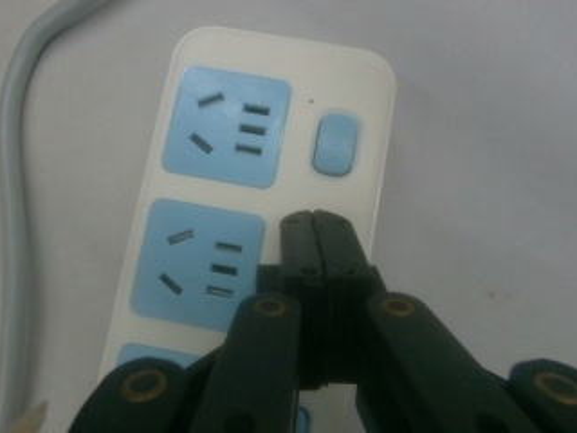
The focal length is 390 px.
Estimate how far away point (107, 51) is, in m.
0.152
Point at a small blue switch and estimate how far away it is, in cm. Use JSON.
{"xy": [336, 143], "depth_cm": 11.5}
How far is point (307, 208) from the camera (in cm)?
11.4
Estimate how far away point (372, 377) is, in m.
0.070
